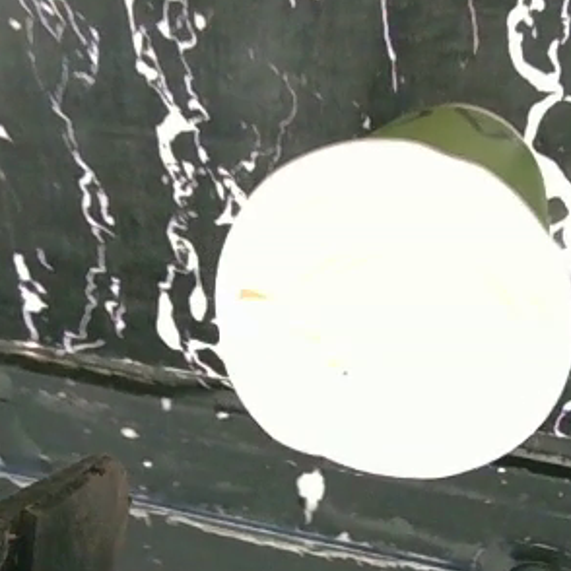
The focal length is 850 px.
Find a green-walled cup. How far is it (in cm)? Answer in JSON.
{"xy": [399, 309], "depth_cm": 19.3}
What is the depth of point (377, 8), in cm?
27.5
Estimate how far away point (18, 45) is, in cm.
30.7
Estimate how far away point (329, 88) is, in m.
0.29
